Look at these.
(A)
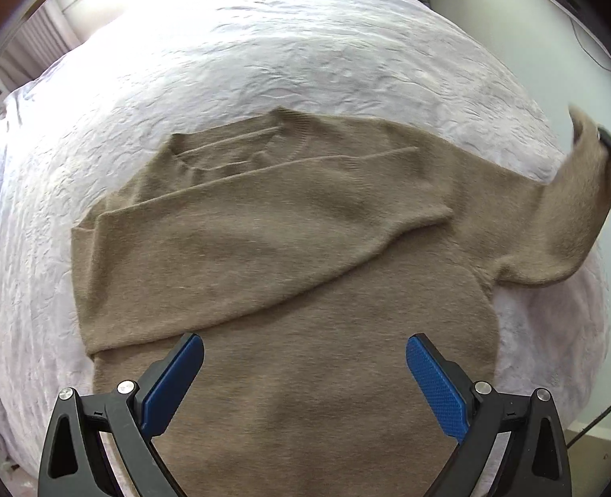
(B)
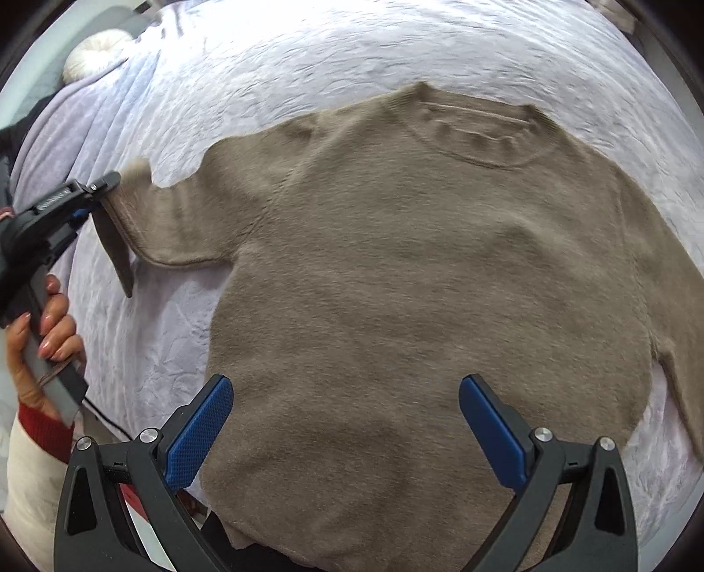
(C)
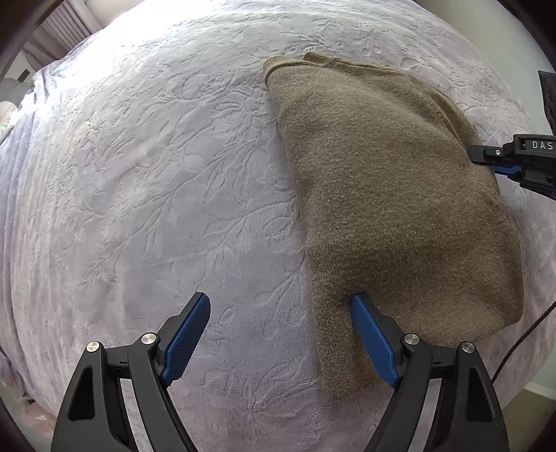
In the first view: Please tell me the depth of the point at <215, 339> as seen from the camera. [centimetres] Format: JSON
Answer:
{"result_cm": 17.7}
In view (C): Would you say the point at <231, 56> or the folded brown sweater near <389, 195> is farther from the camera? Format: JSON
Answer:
{"result": "point at <231, 56>"}
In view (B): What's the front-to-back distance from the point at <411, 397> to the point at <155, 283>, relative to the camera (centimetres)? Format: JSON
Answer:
{"result_cm": 10.5}
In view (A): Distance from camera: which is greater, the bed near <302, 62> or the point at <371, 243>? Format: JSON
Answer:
{"result": "bed near <302, 62>"}
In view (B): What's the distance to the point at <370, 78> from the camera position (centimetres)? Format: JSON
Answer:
{"result_cm": 24.3}
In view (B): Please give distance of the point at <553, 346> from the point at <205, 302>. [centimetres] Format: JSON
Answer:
{"result_cm": 32.8}
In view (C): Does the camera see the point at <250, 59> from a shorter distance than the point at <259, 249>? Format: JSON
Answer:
{"result": false}
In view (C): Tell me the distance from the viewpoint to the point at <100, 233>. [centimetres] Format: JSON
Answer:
{"result_cm": 18.4}
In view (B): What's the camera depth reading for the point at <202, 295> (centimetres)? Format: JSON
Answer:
{"result_cm": 26.3}
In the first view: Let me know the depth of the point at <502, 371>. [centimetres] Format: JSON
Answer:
{"result_cm": 15.0}
